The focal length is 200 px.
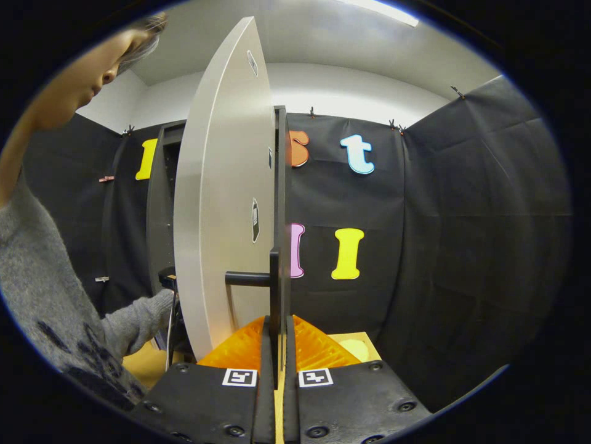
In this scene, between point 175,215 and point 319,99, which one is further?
point 319,99

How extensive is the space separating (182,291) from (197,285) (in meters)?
0.01

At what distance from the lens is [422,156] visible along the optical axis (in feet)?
2.82

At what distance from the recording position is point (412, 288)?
84.3 centimetres

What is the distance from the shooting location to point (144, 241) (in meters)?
0.84

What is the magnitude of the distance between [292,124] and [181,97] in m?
0.82

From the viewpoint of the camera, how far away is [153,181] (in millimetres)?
427

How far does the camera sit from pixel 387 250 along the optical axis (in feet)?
3.14

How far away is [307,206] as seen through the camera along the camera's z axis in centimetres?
93.5

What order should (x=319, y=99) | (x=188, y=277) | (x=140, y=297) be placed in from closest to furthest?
(x=188, y=277) → (x=140, y=297) → (x=319, y=99)

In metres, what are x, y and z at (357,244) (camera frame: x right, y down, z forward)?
(0.313, 0.125, 0.946)

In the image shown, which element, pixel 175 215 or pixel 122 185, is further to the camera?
pixel 122 185

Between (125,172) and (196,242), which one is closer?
(196,242)

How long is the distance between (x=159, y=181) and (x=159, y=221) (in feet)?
0.42

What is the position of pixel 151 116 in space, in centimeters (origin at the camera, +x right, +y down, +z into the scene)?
(-93.8, -81.7, 87.9)

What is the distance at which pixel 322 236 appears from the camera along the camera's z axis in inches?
36.85

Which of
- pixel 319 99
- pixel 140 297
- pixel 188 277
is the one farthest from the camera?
pixel 319 99

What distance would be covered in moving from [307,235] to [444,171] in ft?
2.54

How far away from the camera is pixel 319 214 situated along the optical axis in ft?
3.08

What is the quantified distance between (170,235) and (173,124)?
37.9 centimetres

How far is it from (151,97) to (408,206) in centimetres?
193.7

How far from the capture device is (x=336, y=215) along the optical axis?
3.094 feet

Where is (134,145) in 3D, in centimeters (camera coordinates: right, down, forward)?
(-99.3, -56.3, 84.3)
